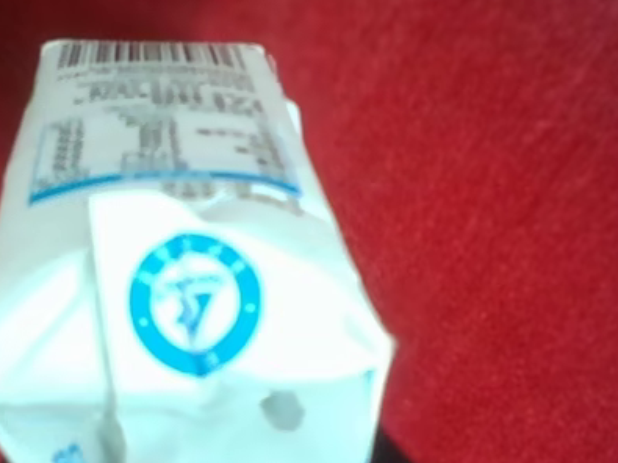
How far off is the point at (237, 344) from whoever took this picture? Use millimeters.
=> Depth: 91mm.
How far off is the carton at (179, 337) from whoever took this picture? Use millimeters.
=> Depth: 90mm.
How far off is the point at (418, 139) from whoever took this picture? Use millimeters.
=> Depth: 251mm.
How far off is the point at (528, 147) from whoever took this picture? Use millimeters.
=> Depth: 258mm.
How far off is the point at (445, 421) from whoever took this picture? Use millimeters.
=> Depth: 280mm.
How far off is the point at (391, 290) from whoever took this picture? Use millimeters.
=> Depth: 263mm.
